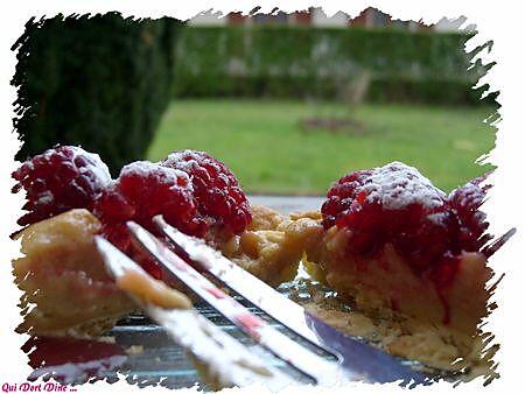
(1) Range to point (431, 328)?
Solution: 23.4 centimetres
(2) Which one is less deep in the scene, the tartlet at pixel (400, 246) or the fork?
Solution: the fork
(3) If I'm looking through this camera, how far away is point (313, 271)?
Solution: 26.5 centimetres
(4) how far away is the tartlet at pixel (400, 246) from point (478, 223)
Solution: 1.7 centimetres
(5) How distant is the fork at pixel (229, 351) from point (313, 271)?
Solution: 6.4 centimetres
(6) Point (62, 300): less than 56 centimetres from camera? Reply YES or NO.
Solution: YES
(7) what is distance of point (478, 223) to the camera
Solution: 23.1 centimetres
